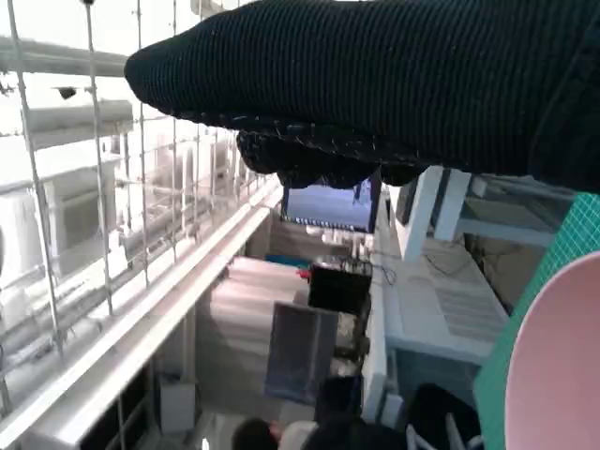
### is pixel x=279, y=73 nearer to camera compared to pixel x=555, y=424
yes

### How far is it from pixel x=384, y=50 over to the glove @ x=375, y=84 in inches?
roughly 0.2 inches

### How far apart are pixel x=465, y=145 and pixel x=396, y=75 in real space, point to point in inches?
roughly 0.6 inches

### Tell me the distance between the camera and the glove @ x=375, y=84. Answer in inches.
roughly 2.5 inches

